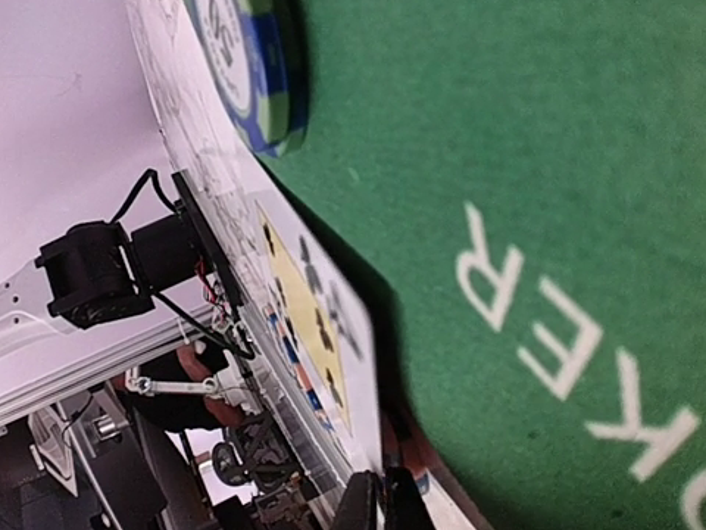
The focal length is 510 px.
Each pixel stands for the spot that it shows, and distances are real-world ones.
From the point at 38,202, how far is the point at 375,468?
0.65 metres

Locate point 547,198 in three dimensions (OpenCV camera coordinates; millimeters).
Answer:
(13, -4, 33)

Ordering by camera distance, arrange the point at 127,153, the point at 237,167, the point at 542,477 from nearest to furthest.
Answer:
the point at 542,477, the point at 237,167, the point at 127,153

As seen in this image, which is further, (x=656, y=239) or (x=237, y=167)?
(x=237, y=167)

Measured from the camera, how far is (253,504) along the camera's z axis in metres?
3.12

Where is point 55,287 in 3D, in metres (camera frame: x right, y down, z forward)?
(-0.256, 0.023, 0.385)

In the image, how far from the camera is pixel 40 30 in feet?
1.52

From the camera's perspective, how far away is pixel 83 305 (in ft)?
1.28

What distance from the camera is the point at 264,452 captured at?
8.987 feet

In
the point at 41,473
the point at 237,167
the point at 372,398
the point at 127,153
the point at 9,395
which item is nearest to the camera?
the point at 372,398

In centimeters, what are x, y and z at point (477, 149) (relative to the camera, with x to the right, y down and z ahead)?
(1.0, -0.9, 3.8)

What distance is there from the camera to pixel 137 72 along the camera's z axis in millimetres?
546

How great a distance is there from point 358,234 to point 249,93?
2.5 cm

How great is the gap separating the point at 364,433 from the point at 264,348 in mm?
274

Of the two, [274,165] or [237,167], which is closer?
[274,165]

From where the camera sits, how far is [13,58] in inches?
18.36

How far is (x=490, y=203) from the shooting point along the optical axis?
3.9 centimetres

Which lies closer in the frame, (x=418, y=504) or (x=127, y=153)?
(x=418, y=504)

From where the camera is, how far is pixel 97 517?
392.2 cm

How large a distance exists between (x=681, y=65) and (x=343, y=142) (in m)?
0.05

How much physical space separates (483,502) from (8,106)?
0.65 metres

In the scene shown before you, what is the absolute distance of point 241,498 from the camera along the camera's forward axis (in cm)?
315.8

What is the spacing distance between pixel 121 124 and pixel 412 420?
0.61m
